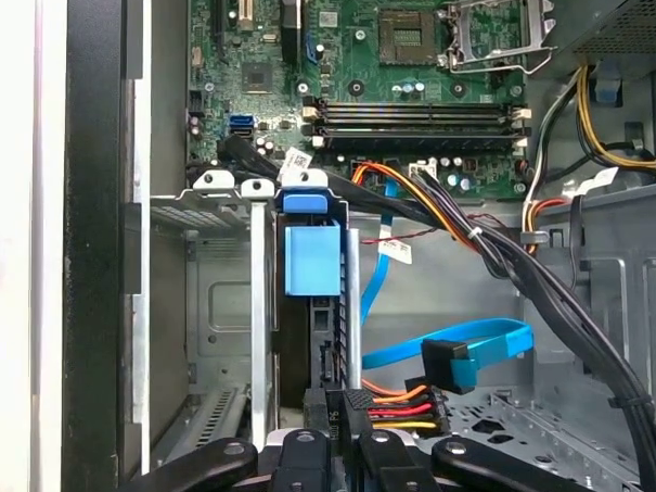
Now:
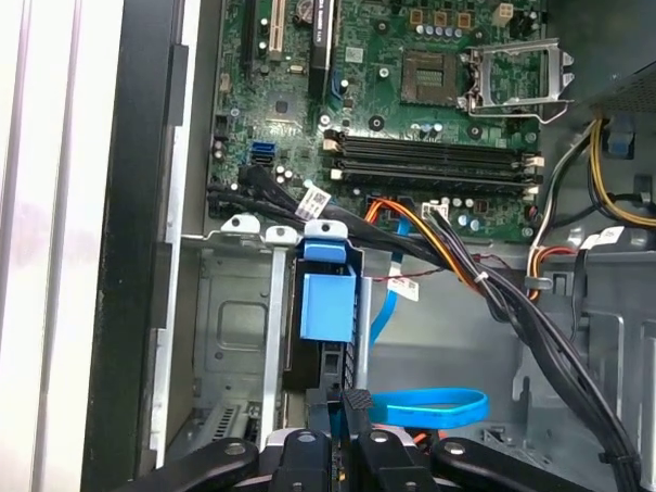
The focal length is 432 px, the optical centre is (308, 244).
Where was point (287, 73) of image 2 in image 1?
[261, 43]
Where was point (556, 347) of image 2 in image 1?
[558, 296]
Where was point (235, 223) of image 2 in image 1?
[208, 179]
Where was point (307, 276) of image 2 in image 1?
[288, 229]
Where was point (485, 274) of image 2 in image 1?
[478, 229]
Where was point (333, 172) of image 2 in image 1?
[314, 139]
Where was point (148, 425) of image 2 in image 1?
[129, 397]
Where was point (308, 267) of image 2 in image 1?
[289, 221]
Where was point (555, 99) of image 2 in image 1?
[538, 47]
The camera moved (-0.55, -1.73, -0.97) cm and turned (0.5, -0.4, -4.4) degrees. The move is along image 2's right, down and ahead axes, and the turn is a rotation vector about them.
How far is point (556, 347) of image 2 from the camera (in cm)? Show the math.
Match in image 1: (558, 296)
Lens distortion: small
Corrected for the turn = (558, 296) rotated by (-0.5, 0.4, 4.4) degrees = (557, 319)
Shift in y = 319 − 347 = -28 px
Pixels from centre = 319 − 244 = 75 px
Depth = (focal length × move down − pixels from centre × move ahead) / shift = (432 × (-1.73) − 75 × (-0.97)) / (-28) = (-747.36 − (-72.75)) / (-28) = -674.61 / (-28) = 24.1 cm
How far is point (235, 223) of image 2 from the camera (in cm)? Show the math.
Match in image 1: (208, 179)
Lens distortion: small
Corrected for the turn = (208, 179) rotated by (-0.5, 0.4, 4.4) degrees = (216, 176)
Shift in y = 176 − 223 = -47 px
Pixels from centre = 176 − 244 = -68 px
Depth = (focal length × move down − pixels from centre × move ahead) / shift = (432 × (-1.73) − (-68) × (-0.97)) / (-47) = (-747.36 − 65.96) / (-47) = -813.32 / (-47) = 17.3 cm
